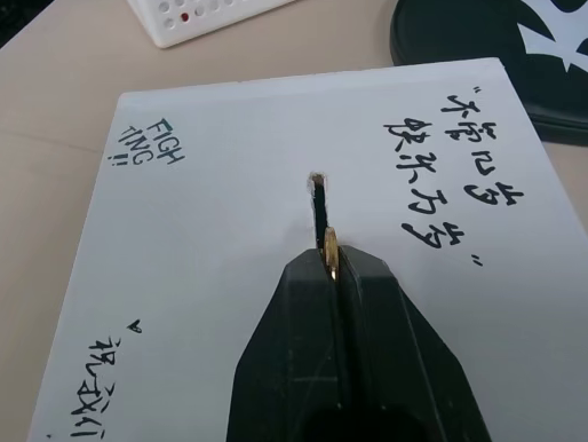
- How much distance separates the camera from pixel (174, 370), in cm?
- Estimated at 9.3 cm.
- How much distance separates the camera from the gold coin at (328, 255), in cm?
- Estimated at 9.9 cm.
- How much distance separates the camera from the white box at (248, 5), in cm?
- Estimated at 37.0 cm.
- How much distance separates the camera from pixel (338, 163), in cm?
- Estimated at 12.2 cm.
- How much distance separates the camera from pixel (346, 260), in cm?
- Estimated at 9.5 cm.
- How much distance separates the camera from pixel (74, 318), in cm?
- Estimated at 11.1 cm.
